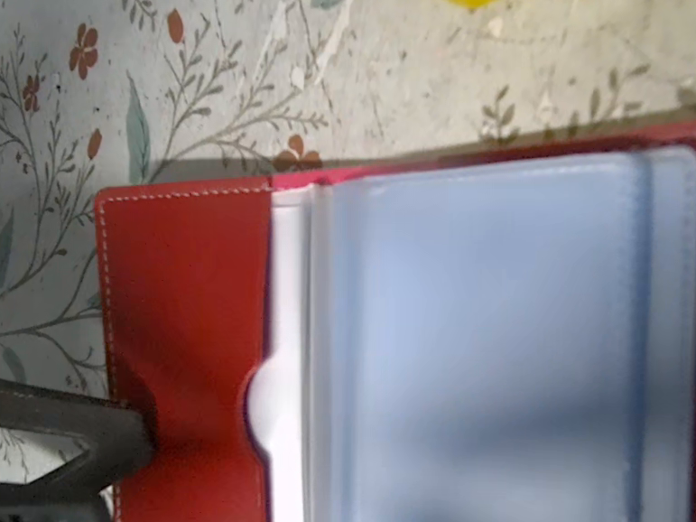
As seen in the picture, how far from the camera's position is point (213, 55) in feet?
0.56

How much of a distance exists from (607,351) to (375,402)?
0.05 meters

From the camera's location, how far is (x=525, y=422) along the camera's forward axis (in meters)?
0.10

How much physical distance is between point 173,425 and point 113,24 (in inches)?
4.68

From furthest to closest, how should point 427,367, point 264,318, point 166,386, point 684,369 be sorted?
point 166,386
point 264,318
point 427,367
point 684,369

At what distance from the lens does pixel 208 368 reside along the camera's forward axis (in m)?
0.15

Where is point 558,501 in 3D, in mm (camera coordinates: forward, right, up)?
(95, 35, -38)

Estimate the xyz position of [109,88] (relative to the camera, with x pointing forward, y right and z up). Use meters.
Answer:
(0.203, -0.073, 0.049)

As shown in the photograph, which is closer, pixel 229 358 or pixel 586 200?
pixel 586 200

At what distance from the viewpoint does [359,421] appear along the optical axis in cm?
12.3

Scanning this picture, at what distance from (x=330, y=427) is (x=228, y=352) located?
3.4 centimetres

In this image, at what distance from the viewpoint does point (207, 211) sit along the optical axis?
15.3 cm

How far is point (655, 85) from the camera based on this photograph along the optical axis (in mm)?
100

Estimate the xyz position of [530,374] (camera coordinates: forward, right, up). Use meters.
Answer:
(0.099, 0.031, -0.018)

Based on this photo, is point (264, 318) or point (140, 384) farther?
point (140, 384)

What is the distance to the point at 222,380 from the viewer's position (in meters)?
0.15

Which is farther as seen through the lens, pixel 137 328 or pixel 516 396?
pixel 137 328

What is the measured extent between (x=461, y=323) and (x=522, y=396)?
0.64 inches

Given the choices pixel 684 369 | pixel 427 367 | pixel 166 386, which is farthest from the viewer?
pixel 166 386

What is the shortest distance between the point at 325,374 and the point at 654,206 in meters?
0.07

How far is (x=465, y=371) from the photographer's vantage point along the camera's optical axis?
108 millimetres

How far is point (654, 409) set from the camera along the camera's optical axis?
0.287ft

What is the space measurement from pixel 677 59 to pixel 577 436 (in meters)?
0.06
